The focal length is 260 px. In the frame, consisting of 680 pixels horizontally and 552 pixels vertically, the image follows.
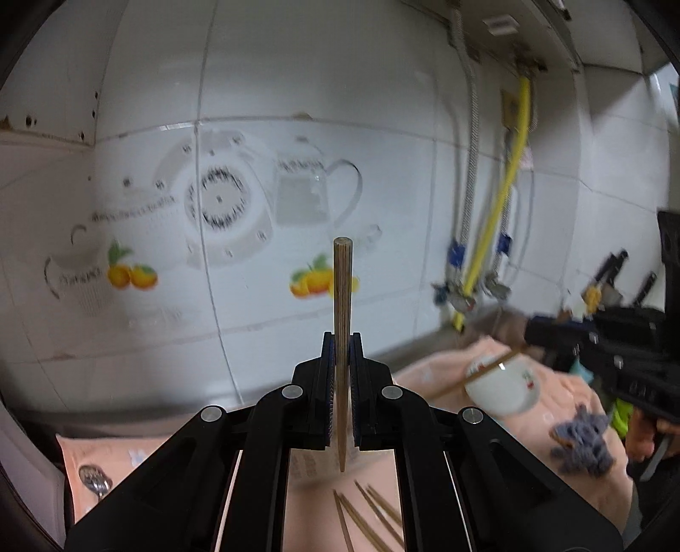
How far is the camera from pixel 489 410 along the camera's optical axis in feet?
1.323

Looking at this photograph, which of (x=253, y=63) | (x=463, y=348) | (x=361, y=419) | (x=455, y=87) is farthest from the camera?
(x=463, y=348)

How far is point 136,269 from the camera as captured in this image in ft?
0.728

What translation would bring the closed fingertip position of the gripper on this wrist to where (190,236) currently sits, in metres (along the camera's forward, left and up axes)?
(0.113, 0.161, 0.076)

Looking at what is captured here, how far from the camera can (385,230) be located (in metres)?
0.361

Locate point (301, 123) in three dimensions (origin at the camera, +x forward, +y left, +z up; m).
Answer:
(0.256, 0.046, 0.169)

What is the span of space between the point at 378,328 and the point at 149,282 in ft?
1.123

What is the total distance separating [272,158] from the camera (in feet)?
0.842

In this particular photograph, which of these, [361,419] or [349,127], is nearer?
[361,419]

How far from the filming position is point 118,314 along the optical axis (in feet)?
0.726

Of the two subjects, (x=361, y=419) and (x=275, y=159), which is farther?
(x=275, y=159)

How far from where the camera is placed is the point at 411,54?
10.85 inches

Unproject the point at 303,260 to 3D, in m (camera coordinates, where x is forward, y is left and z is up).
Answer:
(0.318, 0.048, 0.017)

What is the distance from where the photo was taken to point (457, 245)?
406 mm

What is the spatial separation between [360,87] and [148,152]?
0.257 meters

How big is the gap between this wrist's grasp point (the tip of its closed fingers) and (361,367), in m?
0.039

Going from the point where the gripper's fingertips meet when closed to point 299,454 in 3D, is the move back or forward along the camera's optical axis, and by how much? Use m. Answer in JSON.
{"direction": "forward", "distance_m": 0.114}

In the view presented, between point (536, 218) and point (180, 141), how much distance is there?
2.228 ft

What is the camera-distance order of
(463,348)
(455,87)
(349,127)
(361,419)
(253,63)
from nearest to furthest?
1. (361,419)
2. (253,63)
3. (349,127)
4. (455,87)
5. (463,348)

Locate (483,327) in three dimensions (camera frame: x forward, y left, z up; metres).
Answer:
(0.572, -0.348, -0.129)

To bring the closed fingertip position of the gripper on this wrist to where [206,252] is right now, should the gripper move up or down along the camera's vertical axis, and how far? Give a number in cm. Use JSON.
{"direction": "up", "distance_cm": 6.0}

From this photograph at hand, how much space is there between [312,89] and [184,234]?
21.5 centimetres

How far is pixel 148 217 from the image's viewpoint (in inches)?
8.37

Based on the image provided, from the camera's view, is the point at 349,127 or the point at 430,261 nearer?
the point at 349,127

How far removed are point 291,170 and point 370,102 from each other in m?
0.140

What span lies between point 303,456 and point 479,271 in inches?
18.12

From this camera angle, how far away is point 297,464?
0.828 feet
